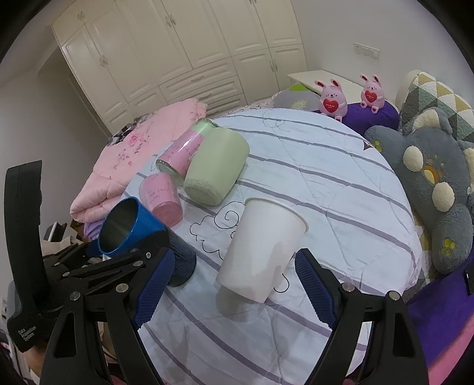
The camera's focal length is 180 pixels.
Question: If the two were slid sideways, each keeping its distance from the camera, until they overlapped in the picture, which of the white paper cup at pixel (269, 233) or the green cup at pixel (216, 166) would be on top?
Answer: the white paper cup

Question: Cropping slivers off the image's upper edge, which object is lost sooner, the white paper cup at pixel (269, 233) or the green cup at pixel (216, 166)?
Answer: the green cup

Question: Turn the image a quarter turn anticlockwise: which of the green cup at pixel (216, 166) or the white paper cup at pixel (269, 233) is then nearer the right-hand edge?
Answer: the white paper cup

